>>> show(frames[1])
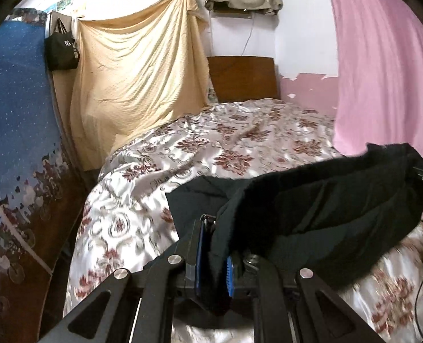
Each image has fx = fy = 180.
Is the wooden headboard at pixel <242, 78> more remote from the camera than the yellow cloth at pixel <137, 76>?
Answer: yes
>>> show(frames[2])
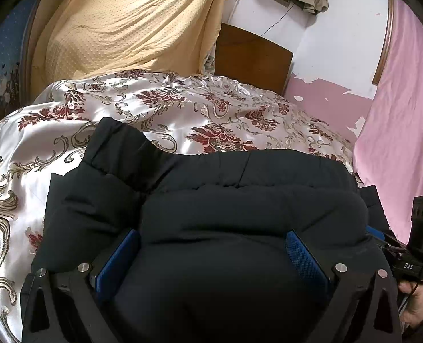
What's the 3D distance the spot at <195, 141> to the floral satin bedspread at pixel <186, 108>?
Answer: about 12.0 centimetres
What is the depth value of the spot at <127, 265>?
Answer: about 8.6 centimetres
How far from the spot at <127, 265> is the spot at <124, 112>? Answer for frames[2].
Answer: about 33.1 centimetres
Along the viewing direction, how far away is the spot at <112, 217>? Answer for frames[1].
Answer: about 41.7 centimetres
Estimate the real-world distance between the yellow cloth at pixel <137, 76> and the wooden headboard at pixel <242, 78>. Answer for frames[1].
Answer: about 101.0 centimetres
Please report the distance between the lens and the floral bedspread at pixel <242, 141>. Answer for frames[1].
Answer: about 84.8 centimetres
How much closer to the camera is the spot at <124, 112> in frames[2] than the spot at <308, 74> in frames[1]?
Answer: 87.6 centimetres
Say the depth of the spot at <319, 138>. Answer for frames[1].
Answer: about 77.7 centimetres
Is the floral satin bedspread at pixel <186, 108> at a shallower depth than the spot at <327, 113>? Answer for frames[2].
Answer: yes
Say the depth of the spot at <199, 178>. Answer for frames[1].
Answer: about 49.1 centimetres
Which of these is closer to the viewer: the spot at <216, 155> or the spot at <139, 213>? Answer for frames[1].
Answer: the spot at <139, 213>
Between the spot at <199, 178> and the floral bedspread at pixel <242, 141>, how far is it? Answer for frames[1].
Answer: about 43.5 centimetres
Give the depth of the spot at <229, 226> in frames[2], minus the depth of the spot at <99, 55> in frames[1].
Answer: -88.2 centimetres
